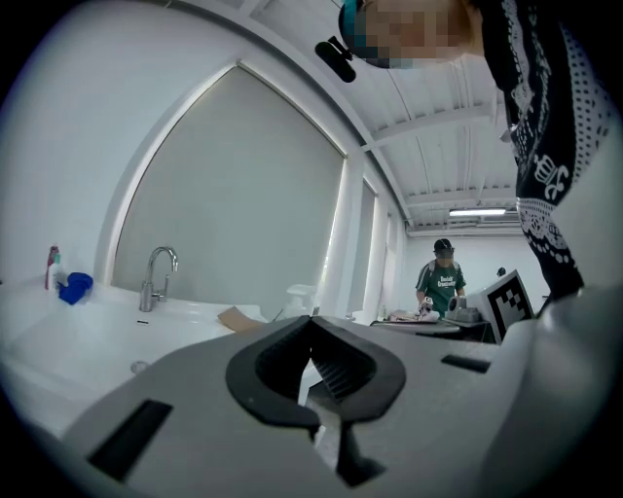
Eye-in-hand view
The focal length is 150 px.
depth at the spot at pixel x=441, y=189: 2.22 metres
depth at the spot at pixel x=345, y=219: 1.55 metres
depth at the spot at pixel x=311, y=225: 1.33 metres
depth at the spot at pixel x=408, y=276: 3.06 metres
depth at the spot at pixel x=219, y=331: 0.47 metres
